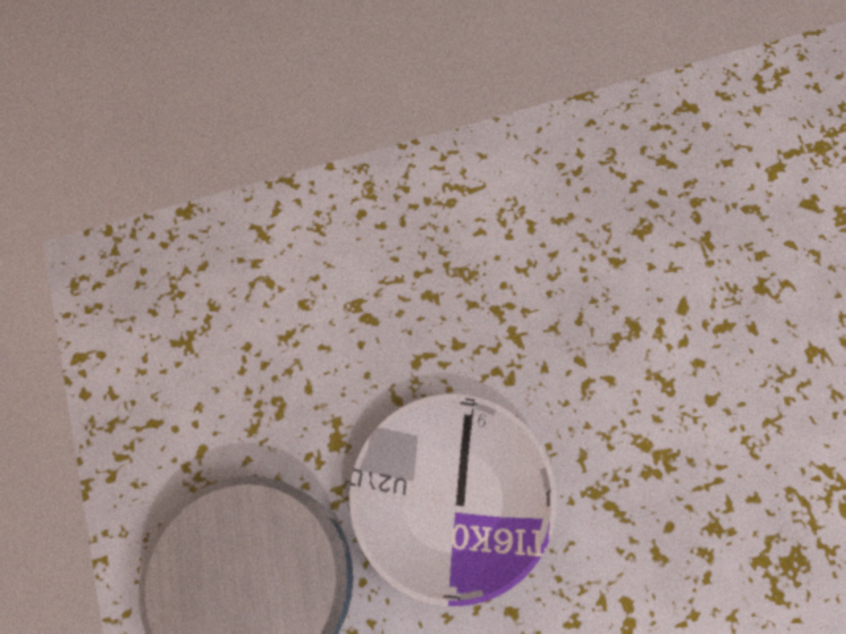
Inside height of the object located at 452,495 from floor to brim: 1.9 cm
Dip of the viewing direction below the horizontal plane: 71°
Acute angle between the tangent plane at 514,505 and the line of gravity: 47°
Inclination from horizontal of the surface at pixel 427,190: 0°
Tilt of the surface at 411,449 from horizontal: 43°
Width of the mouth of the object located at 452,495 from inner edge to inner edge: 8.5 cm
